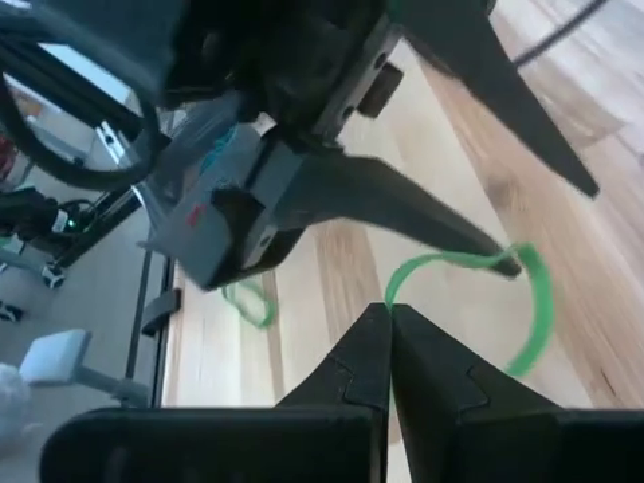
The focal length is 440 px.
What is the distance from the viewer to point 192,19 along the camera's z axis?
0.10 meters

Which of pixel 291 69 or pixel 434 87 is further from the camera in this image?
pixel 434 87

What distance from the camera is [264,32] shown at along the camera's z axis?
5.13 inches

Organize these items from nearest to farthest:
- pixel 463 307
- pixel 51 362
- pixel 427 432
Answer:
pixel 427 432 → pixel 463 307 → pixel 51 362

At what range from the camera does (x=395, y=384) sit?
0.292 ft

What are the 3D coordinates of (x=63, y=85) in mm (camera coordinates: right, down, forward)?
(-274, -167, 477)

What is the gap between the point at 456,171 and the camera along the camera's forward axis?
0.958 feet

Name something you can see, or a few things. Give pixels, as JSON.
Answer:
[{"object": "green band", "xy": [541, 311]}]

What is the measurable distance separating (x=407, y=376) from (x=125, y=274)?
2656 millimetres

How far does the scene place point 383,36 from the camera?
136 mm

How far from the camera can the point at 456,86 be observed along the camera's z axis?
329mm

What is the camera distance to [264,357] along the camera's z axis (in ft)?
1.08

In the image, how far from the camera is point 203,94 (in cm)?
11.4

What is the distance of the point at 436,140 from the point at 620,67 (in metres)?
0.12

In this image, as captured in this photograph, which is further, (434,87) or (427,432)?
(434,87)

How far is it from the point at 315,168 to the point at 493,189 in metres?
0.17

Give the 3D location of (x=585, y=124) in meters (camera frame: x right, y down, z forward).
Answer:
(0.156, -0.069, 0.246)
